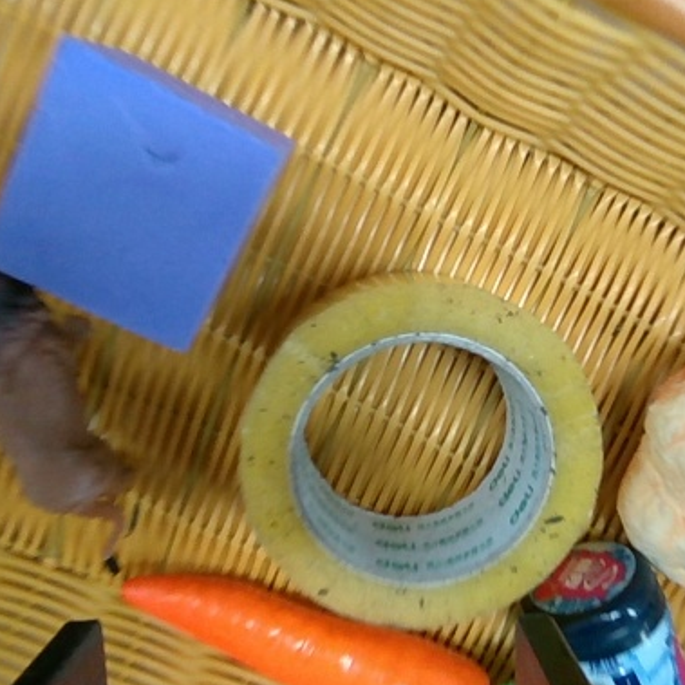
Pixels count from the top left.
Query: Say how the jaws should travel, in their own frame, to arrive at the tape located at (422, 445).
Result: 35 mm to the right / 23 mm up / 93 mm forward
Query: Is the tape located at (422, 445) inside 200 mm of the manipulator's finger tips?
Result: yep
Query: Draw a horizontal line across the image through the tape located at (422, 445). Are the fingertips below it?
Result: yep
